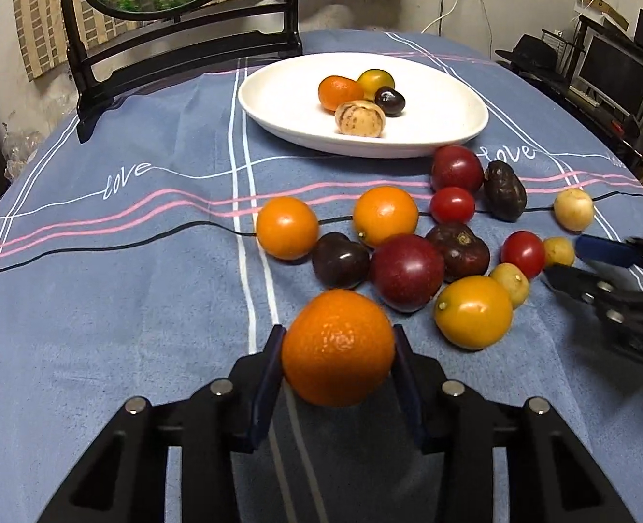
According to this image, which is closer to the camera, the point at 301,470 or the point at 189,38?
the point at 301,470

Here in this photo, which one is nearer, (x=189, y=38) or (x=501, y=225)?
(x=501, y=225)

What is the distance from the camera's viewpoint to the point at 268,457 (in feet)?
0.36

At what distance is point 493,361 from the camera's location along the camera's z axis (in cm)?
13.2

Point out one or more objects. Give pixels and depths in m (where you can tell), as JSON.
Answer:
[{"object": "blue striped tablecloth", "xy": [95, 287], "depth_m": 0.160}, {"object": "orange mandarin", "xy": [337, 348], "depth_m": 0.093}, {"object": "white plate", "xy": [451, 118], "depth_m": 0.269}, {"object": "monitor", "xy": [626, 65]}]

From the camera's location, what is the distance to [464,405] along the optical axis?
6.7cm

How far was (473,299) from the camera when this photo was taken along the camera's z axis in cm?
12.2

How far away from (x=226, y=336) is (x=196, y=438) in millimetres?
90

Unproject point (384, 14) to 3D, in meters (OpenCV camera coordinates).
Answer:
(0.225, -0.929, 0.810)

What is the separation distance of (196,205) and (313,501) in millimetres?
186

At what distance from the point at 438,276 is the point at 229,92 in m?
0.34

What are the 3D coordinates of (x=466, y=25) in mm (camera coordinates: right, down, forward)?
(596, -991, 839)

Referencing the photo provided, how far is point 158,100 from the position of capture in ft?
1.05

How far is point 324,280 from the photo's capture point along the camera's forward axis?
156 mm

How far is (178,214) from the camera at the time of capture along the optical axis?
181 mm

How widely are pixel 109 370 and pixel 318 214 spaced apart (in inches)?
6.46

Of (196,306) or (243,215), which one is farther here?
(243,215)

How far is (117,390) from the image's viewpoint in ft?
0.40
